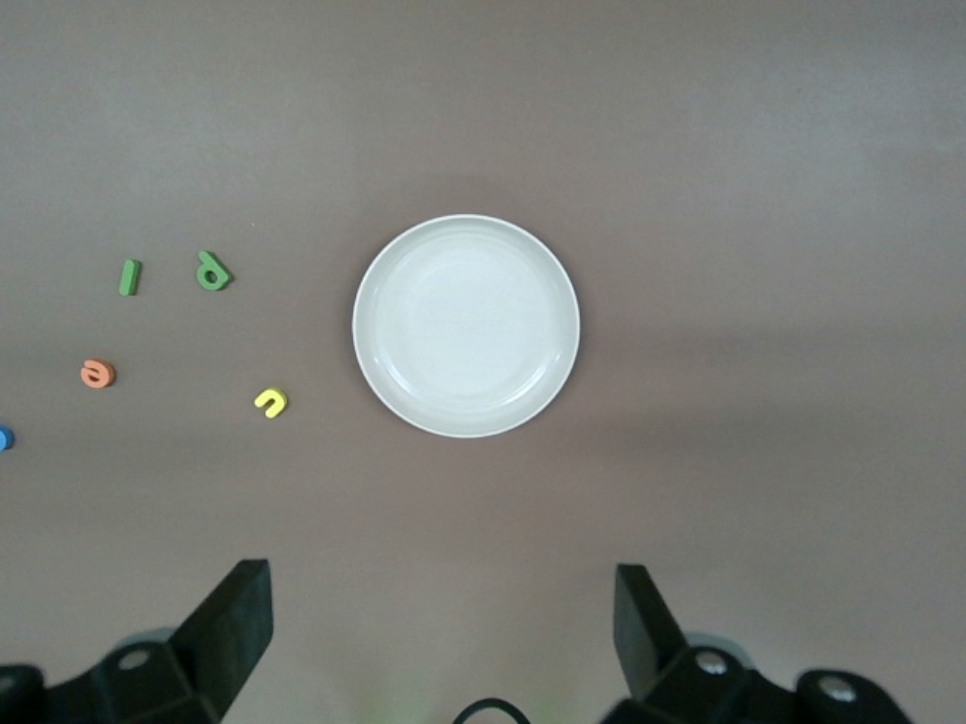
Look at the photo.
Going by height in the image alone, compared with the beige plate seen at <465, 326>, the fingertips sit lower.
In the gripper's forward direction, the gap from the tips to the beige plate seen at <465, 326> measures 375 mm.
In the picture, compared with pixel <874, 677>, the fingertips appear higher.
